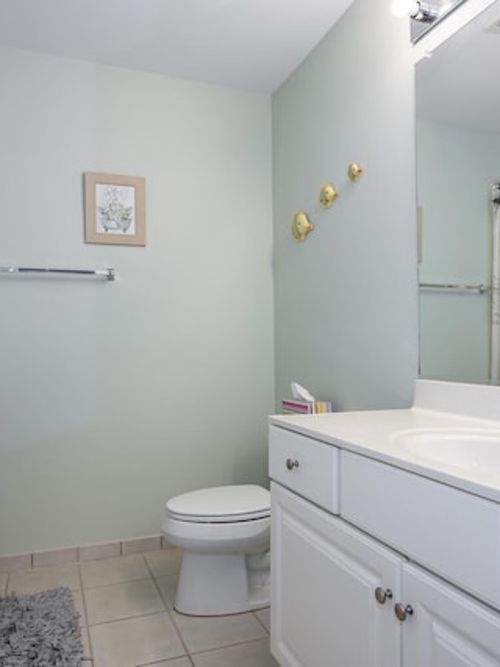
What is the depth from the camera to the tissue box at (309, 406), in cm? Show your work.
Opposite edges: (281, 405), (332, 408)
Actual span across the line of sight ≈ 20.5 cm
Apparent span = √((332 - 281)² + (408 - 405)²) = 51 px
Focal length ≈ 490 px
Depth = focal length · actual span / apparent span = 490 · 20.5 / 51 = 197.0 cm
